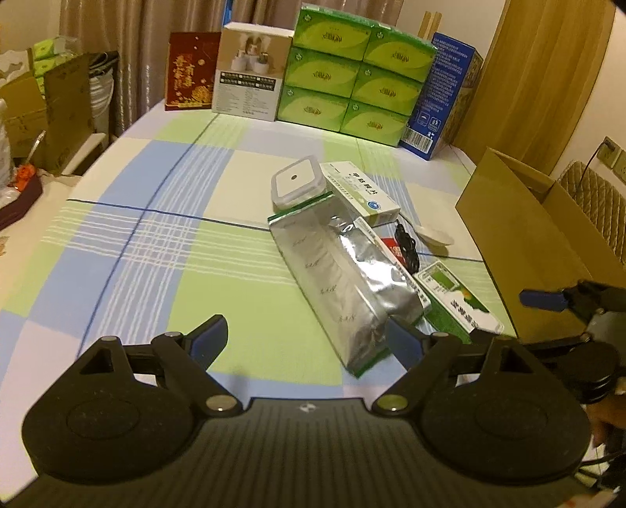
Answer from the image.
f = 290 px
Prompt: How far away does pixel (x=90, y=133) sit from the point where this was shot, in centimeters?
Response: 98.0

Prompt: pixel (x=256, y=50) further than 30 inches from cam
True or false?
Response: False.

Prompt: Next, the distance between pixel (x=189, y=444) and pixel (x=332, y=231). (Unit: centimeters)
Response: 23.6

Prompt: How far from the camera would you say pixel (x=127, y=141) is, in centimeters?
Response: 39.3

